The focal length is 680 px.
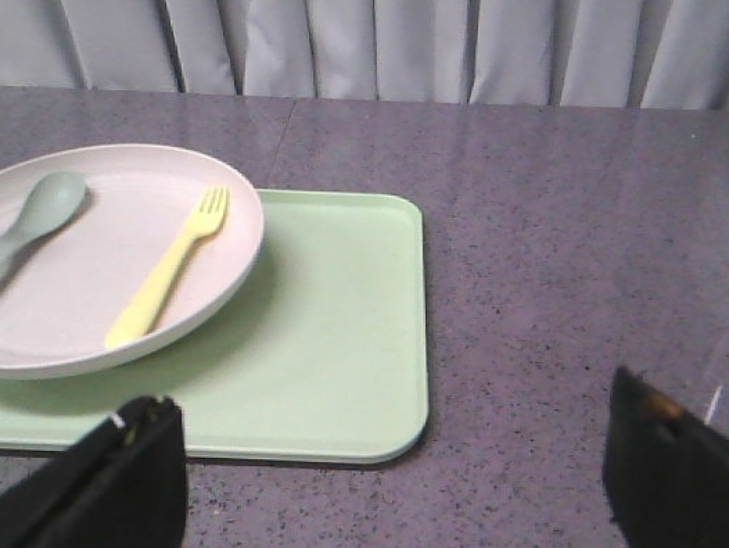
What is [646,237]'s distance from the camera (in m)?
0.53

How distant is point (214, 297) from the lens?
0.41m

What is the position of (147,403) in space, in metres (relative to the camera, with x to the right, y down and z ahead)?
(-0.034, 0.020, 0.108)

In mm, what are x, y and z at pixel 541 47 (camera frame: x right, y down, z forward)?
(182, -232, 694)

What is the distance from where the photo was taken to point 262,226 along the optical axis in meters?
0.46

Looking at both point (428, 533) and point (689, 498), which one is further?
point (428, 533)

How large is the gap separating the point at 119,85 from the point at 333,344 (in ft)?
1.56

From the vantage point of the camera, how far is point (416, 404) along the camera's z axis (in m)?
0.39

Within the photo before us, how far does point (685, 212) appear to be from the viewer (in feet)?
1.85

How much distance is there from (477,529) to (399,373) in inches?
4.10

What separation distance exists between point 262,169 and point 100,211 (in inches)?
5.59

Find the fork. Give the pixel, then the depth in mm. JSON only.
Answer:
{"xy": [171, 264], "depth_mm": 486}

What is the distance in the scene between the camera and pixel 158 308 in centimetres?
45.0

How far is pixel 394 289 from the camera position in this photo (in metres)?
0.47

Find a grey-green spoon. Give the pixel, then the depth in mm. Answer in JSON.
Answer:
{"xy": [10, 246], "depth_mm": 497}

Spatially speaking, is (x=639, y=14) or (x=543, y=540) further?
(x=639, y=14)

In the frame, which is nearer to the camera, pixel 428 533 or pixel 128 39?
pixel 428 533

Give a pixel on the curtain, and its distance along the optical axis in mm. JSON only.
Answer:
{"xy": [395, 13], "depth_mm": 678}

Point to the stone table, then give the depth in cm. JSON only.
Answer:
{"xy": [591, 257], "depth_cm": 51.1}

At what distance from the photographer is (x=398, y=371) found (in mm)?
410

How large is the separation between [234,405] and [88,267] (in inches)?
6.92
